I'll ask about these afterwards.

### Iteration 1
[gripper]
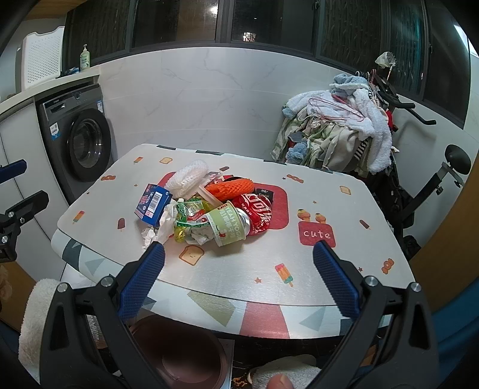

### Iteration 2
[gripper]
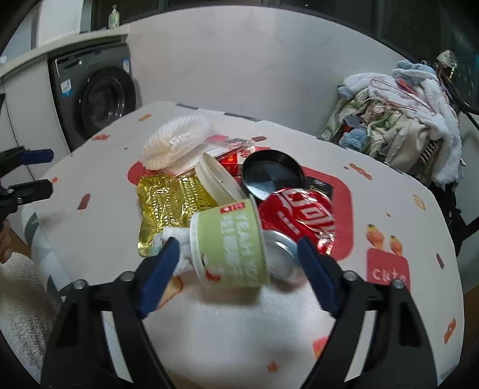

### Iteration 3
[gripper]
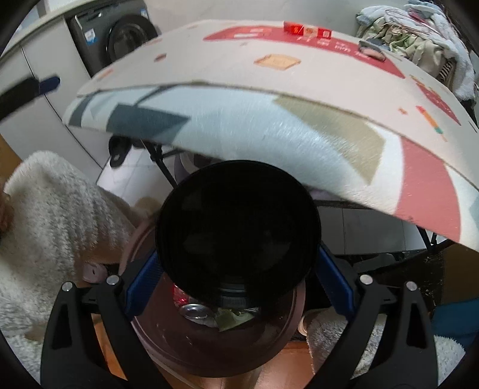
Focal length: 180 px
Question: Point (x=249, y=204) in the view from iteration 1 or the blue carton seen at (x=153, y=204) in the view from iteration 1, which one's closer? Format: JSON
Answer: {"answer": "blue carton seen at (x=153, y=204) in the view from iteration 1"}

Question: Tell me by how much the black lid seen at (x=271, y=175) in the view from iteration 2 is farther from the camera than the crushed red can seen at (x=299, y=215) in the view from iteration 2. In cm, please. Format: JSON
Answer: {"answer_cm": 6.6}

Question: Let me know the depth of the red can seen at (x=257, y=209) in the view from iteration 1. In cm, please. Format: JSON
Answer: {"answer_cm": 41.3}

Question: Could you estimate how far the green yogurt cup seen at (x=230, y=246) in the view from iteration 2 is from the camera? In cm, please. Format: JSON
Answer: {"answer_cm": 12.5}

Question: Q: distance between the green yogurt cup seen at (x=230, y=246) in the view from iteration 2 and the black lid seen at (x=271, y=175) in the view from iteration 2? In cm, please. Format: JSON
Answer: {"answer_cm": 15.4}

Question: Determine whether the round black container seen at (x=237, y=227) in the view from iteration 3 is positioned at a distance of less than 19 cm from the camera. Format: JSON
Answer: {"answer": true}

